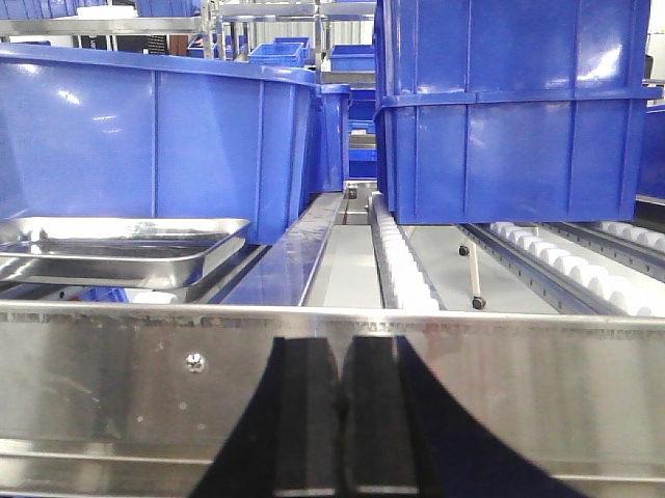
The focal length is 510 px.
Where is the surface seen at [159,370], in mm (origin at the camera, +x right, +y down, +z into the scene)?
(-78, 62, 232)

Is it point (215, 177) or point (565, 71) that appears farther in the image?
point (565, 71)

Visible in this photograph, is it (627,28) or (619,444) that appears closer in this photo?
(619,444)

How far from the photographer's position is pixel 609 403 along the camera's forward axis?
0.225 metres

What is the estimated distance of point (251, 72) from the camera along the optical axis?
477 mm

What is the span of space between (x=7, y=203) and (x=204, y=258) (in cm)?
27.2

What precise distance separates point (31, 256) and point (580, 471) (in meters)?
0.339

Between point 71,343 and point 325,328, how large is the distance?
0.116 m

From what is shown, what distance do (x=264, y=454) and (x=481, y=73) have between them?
25.52 inches

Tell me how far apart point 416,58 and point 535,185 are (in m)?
0.227

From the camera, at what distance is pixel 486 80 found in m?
0.650

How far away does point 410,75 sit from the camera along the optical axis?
2.167ft

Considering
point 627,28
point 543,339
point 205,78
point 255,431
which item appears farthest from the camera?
point 627,28

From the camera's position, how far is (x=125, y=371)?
23.3 cm

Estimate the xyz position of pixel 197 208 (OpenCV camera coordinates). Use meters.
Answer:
(-0.132, -0.024, 0.503)

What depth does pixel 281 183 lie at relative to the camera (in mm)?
512

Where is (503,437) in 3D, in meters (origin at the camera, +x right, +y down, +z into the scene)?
(0.074, 0.089, 0.224)

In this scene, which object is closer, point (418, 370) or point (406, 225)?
point (418, 370)

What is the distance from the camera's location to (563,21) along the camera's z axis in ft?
2.065

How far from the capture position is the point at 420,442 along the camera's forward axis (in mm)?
78

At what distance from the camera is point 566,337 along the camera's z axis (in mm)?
224

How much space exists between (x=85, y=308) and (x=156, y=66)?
0.998 feet

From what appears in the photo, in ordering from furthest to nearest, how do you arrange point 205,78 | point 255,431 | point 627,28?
1. point 627,28
2. point 205,78
3. point 255,431
